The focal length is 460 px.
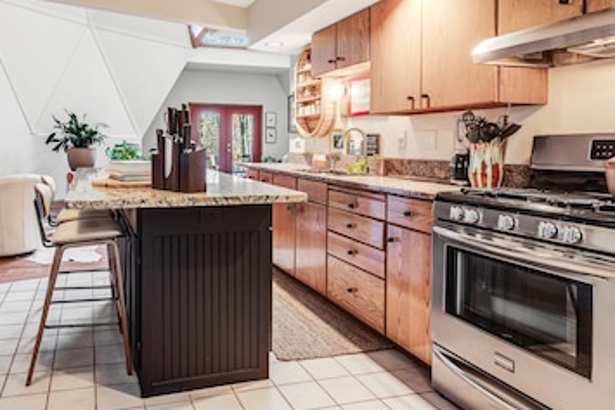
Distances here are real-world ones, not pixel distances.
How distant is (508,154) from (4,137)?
621 cm

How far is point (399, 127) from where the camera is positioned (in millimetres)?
3538

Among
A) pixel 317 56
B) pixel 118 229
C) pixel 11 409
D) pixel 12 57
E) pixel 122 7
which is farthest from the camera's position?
pixel 12 57

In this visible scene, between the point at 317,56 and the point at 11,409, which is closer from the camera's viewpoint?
the point at 11,409

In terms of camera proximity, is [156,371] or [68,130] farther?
[68,130]

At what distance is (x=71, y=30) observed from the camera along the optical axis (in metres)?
6.28

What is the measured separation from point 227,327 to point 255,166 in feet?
7.88

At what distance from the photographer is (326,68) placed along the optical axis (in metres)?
3.84

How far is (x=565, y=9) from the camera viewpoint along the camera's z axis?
2107 mm

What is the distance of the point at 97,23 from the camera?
656 centimetres

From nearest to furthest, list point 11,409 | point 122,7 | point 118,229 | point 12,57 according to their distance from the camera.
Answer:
1. point 11,409
2. point 118,229
3. point 122,7
4. point 12,57

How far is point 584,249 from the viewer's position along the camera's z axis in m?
1.68

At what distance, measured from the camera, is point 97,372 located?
7.00 ft

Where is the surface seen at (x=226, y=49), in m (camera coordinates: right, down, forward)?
(-1.48, -2.81, 7.78)

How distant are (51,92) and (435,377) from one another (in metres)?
6.54

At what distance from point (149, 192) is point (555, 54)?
6.71ft

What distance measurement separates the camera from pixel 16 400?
1838mm

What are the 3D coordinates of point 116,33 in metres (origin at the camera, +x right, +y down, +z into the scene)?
(-3.15, -2.84, 6.78)

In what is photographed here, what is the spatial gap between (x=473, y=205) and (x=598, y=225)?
0.44m

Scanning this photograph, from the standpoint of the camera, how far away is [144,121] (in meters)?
7.79

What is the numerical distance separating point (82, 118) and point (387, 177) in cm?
545

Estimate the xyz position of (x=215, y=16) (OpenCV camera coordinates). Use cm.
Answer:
(-85, -174, 393)

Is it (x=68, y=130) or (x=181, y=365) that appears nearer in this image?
(x=181, y=365)
